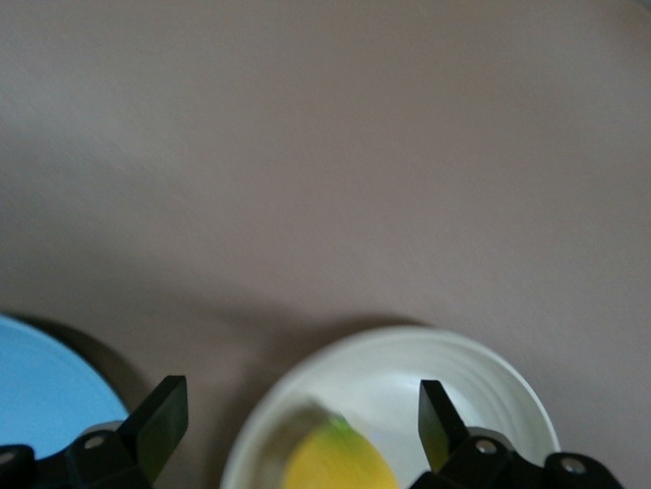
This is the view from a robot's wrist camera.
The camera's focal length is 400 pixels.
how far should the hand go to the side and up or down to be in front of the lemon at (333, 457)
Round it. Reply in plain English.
Move 1cm to the right and 4cm down.

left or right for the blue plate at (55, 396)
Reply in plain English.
Left!

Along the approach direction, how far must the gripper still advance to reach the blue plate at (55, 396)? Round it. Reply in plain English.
3cm.

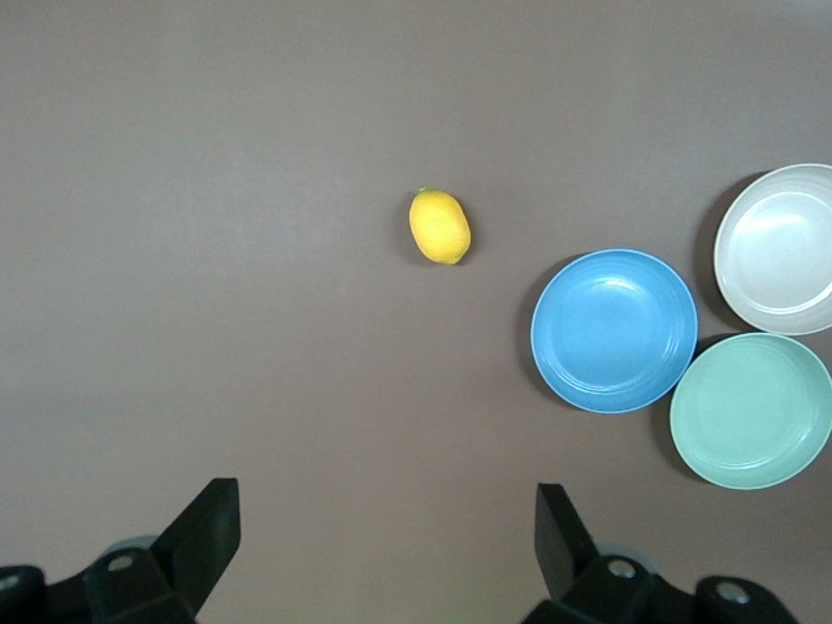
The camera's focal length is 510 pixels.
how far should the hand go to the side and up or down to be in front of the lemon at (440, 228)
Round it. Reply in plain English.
Move 3cm to the right and 13cm up.

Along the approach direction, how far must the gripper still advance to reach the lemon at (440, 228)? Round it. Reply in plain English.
40cm.

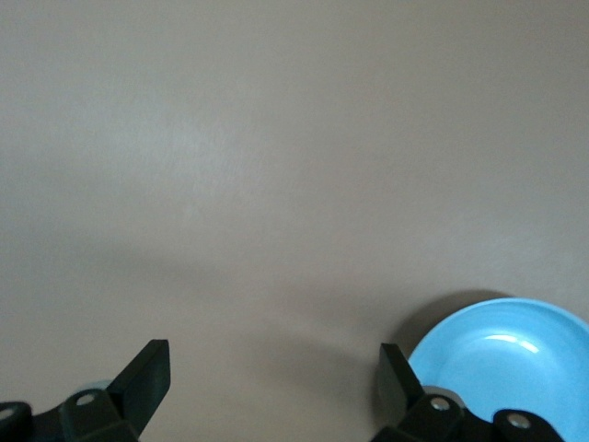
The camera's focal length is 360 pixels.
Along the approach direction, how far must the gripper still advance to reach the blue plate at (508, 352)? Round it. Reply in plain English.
15cm.

